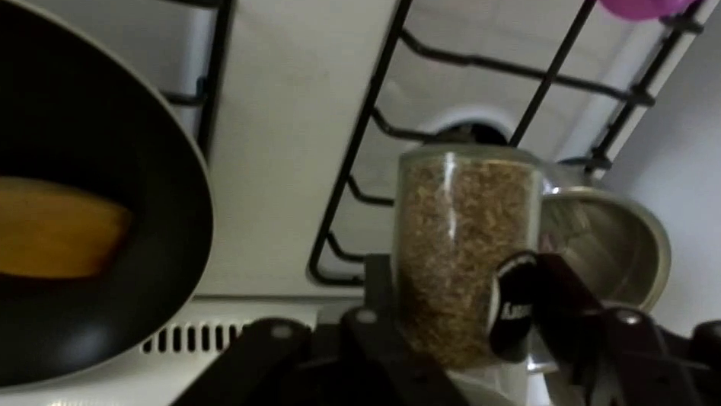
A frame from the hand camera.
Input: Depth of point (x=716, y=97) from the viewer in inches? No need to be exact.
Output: Around 19 inches.
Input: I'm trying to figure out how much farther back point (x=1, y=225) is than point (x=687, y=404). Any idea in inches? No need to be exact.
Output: Point (x=1, y=225) is farther by 9 inches.
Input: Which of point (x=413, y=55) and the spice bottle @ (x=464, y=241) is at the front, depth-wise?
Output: Should be the spice bottle @ (x=464, y=241).
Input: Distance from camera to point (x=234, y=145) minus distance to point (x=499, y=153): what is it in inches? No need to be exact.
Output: Looks like 9 inches.
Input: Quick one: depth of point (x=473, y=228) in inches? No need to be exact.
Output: Roughly 6 inches.
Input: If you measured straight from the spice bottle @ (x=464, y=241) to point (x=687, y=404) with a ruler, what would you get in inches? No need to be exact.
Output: My estimate is 3 inches.
